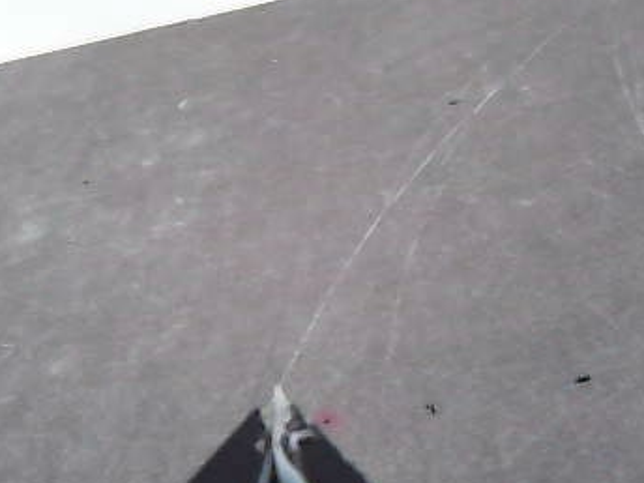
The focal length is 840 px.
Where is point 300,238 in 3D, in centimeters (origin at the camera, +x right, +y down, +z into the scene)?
(-1.1, -0.1, 41.1)

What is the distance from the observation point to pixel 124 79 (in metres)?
0.655

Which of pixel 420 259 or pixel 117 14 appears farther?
pixel 117 14

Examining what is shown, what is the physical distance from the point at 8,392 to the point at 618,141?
0.313 m

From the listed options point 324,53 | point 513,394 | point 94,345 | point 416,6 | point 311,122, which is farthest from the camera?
point 416,6

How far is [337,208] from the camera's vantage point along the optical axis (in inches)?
16.87

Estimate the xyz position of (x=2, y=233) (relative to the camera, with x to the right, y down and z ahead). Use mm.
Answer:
(-183, -5, 477)

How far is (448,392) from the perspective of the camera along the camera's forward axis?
30.5cm

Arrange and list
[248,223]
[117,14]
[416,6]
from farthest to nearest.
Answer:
[117,14], [416,6], [248,223]

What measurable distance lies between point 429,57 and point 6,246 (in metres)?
0.299

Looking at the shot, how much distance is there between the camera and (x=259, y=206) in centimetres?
44.6

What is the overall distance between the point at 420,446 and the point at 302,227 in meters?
0.161

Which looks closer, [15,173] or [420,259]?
[420,259]

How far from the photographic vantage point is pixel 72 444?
12.48 inches

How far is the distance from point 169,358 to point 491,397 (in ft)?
0.439

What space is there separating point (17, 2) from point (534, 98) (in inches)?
19.30

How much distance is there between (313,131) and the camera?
0.512 metres

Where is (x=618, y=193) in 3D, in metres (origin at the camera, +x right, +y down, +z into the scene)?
(0.134, -0.021, 0.392)

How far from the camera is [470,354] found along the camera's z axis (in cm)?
32.0

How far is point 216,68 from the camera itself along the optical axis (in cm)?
63.9

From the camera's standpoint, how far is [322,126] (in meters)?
0.515

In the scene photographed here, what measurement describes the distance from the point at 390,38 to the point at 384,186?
21.4 cm

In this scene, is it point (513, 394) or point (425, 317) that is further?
point (425, 317)
